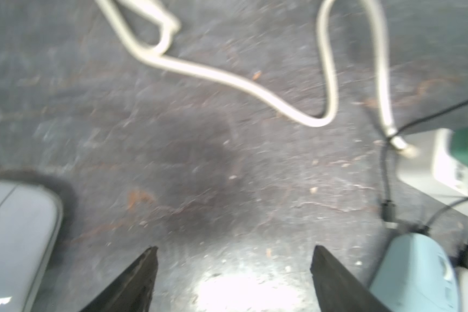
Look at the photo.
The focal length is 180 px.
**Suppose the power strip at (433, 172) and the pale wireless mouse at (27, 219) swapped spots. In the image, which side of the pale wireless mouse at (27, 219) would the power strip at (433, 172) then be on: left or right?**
Left.

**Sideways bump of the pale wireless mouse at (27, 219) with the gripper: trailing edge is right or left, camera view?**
Right.

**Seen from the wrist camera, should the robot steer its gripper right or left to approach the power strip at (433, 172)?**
Right.

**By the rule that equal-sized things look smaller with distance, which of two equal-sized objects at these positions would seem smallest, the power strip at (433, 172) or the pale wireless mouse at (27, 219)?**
The power strip.

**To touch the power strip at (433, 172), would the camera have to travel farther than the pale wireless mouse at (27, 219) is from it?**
Yes.

